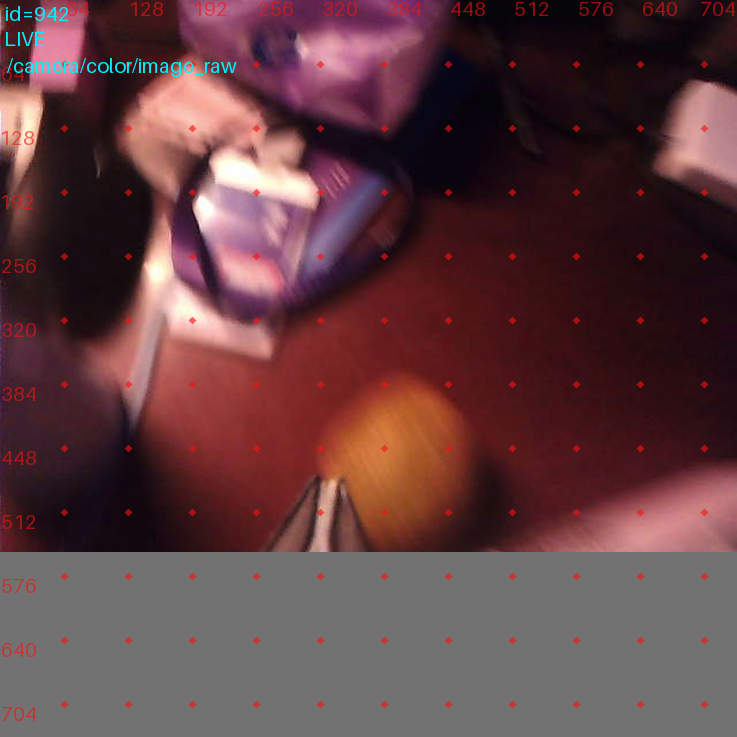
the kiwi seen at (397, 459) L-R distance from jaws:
right by 0.7 in
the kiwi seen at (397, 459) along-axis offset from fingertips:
3.6 in
